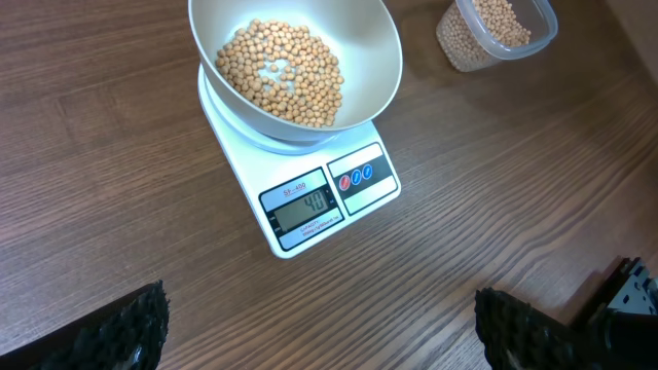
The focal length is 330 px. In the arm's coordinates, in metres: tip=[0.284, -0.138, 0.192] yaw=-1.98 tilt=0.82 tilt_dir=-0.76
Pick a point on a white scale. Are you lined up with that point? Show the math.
White scale: pixel (316, 184)
Going straight down, the gripper lands at: (243, 293)
Offset right in the picture ≈ 0.055 m
Offset up in the picture ≈ 0.096 m
Picture right, in the arm's axes = (cos(yaw), sin(yaw)) = (cos(-1.98), sin(-1.98)) = (-0.398, -0.917)
Picture up, in the arm's axes = (-sin(yaw), cos(yaw)) = (0.917, -0.398)
Move = offset right · picture right + offset up · picture up = 0.055 · (-0.398, -0.917) + 0.096 · (0.917, -0.398) = (0.066, -0.089) m
Target = tip + move = (0.284, -0.138) + (0.066, -0.089) = (0.350, -0.227) m
Distance to move = √(0.066² + (-0.089)²) = 0.111 m
Lined up (within 0.02 m)? 0.111 ≥ 0.02, so no
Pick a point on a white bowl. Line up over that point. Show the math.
White bowl: pixel (353, 24)
Going straight down, the gripper lands at: (243, 293)
Offset right in the picture ≈ 0.071 m
Offset up in the picture ≈ 0.239 m
Picture right, in the arm's axes = (cos(yaw), sin(yaw)) = (cos(-1.98), sin(-1.98)) = (-0.398, -0.917)
Picture up, in the arm's axes = (-sin(yaw), cos(yaw)) = (0.917, -0.398)
Move = offset right · picture right + offset up · picture up = 0.071 · (-0.398, -0.917) + 0.239 · (0.917, -0.398) = (0.191, -0.160) m
Target = tip + move = (0.284, -0.138) + (0.191, -0.160) = (0.475, -0.298) m
Distance to move = √(0.191² + (-0.160)²) = 0.249 m
Lined up before the move (within 0.02 m)? 0.249 ≥ 0.02, so no
